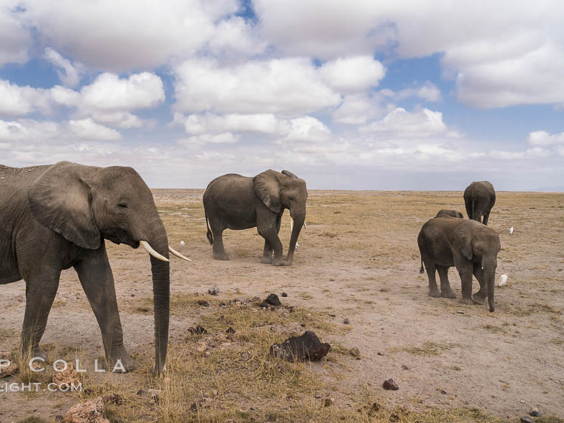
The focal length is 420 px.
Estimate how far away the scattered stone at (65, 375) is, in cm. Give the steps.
Opposite edges: (52, 378), (79, 378)
Physical span ≈ 31.0 cm
Span in the image = 79 − 52 = 27 px
Depth = focal length × physical span ÷ span in the image = 420 × 31.0 ÷ 27 = 482.2 cm
